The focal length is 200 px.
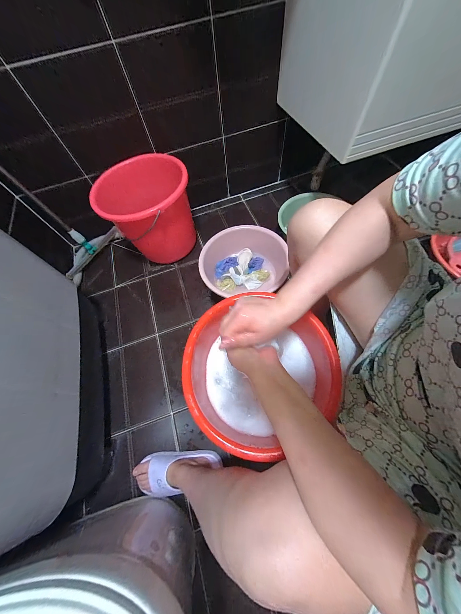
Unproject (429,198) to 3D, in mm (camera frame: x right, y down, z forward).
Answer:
(227, -124, 227)

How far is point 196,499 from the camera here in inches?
16.61

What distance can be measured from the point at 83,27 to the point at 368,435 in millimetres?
1246

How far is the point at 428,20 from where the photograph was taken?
41.1 cm

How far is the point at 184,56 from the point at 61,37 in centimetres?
35.9

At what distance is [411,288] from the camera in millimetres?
354

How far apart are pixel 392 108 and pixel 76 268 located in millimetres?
1282

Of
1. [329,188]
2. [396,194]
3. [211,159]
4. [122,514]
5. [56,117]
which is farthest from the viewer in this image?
[329,188]

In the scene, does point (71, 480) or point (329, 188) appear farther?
point (329, 188)

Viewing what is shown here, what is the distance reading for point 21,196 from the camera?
2.676ft

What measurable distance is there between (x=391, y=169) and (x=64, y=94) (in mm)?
1413

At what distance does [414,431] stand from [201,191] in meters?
1.246

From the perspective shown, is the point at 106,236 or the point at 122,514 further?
the point at 106,236

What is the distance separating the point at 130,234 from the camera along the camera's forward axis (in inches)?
30.64

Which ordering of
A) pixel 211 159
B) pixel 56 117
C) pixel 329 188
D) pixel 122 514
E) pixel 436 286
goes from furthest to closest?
pixel 329 188 > pixel 211 159 > pixel 56 117 > pixel 122 514 > pixel 436 286

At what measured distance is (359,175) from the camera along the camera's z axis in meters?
1.030

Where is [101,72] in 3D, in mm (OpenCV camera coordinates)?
(-403, -735, 622)

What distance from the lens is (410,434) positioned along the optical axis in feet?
1.007

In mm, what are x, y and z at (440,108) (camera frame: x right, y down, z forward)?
(609, -575, 577)

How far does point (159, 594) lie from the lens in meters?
0.260

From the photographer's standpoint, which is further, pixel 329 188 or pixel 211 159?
pixel 329 188

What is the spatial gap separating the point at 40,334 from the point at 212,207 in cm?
95.3

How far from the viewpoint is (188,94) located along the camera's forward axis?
2.596 feet
